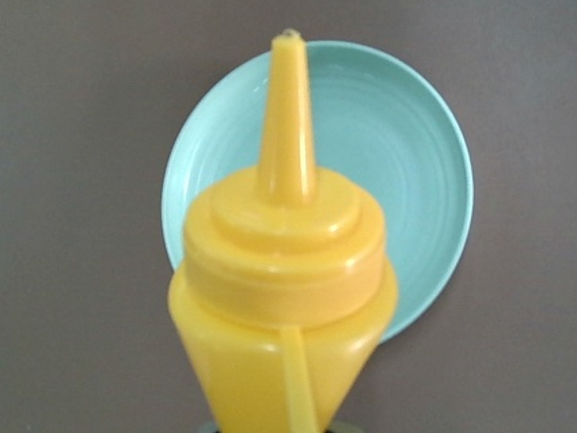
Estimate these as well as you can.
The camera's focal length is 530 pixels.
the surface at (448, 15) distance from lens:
33.8 cm
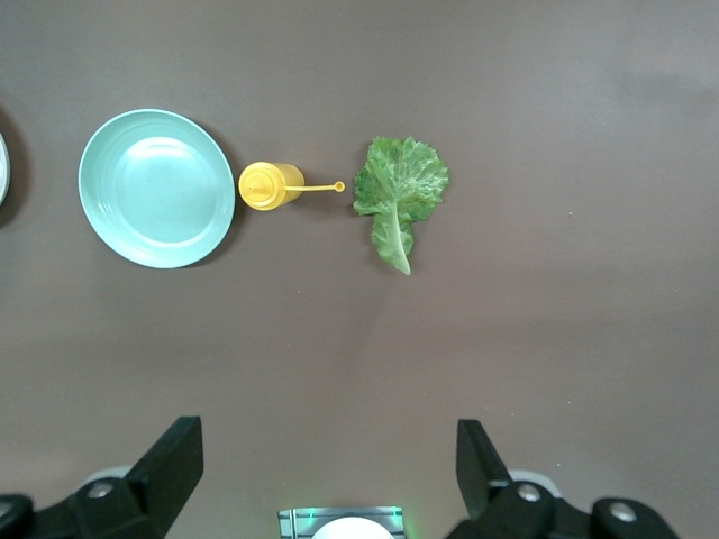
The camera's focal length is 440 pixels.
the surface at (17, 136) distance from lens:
55.7 cm
